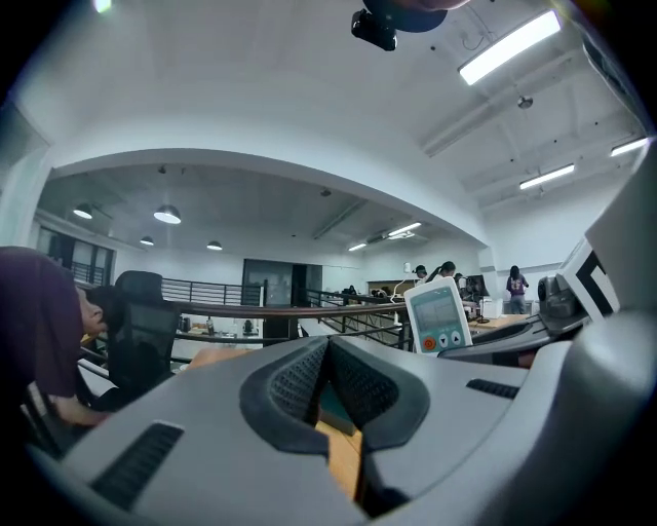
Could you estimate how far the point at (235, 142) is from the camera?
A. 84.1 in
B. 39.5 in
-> B.
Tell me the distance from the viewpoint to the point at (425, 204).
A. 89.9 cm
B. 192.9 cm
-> B.
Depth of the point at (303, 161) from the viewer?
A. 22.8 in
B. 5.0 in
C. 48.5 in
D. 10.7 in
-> C.
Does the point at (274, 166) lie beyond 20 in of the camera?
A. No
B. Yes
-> B.
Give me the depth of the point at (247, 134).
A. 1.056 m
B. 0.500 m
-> A.
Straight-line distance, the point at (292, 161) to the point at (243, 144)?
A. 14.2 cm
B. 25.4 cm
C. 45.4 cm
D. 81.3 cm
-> C.
